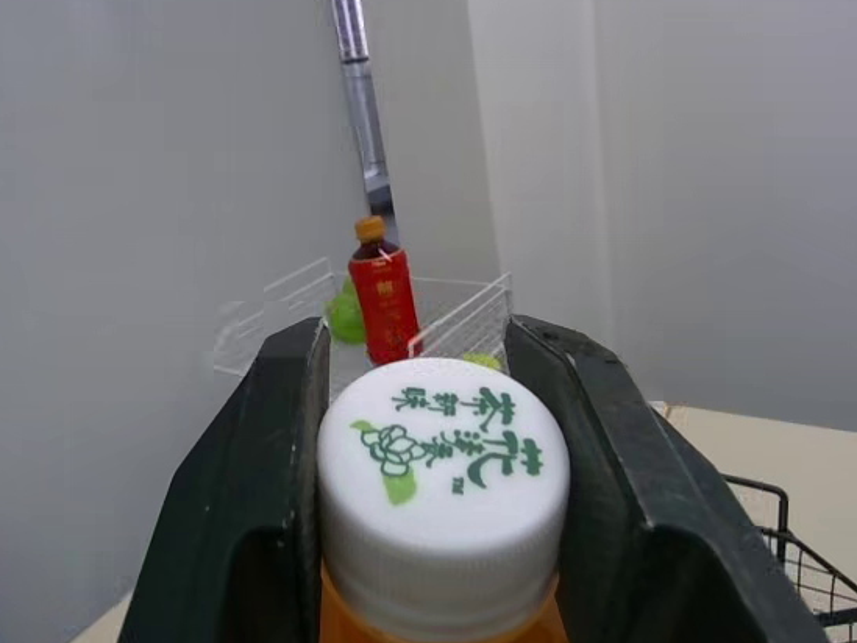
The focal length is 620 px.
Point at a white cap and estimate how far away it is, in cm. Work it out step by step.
Position in the image: (445, 459)
Edge pixels: (320, 501), (565, 501)
Size in the image = 565 - 320 = 245 px
True size ≈ 2.8 cm
Depth = focal length * true size / size in the image = 620 * 2.8 / 245 = 7.1 cm
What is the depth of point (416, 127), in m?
0.91
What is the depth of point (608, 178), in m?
1.01
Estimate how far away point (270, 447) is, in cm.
6.5
